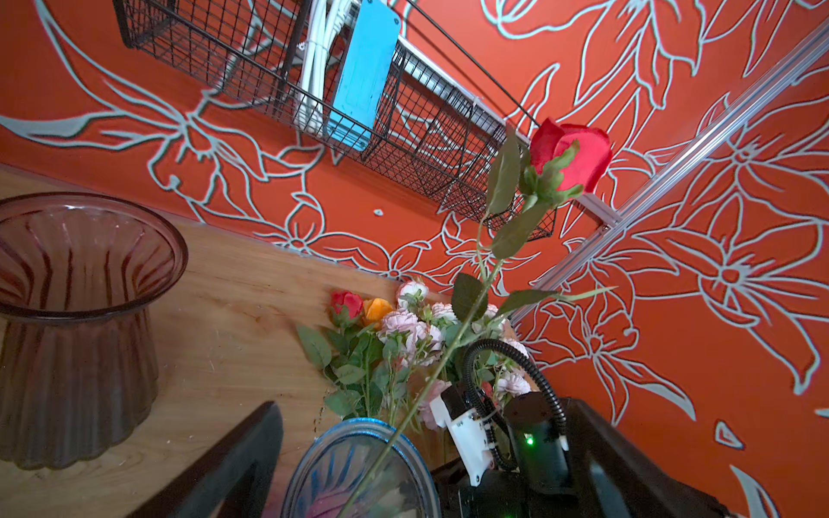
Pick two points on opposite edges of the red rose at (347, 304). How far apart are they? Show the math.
Actual span ≈ 5.6 cm
Edges: (330, 299), (361, 309)
Span in pixels = √((361 − 330)² + (309 − 299)²) = 33 px
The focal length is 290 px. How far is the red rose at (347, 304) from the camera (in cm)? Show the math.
Distance = focal length × actual span ÷ span in pixels = 290 × 5.6 ÷ 33 = 49.2 cm
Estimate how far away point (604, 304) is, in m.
0.764
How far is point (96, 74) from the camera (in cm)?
36.6
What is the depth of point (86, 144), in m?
0.407
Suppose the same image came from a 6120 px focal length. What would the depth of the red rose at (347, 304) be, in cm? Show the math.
Distance = focal length × actual span ÷ span in pixels = 6120 × 5.6 ÷ 33 = 1038.5 cm
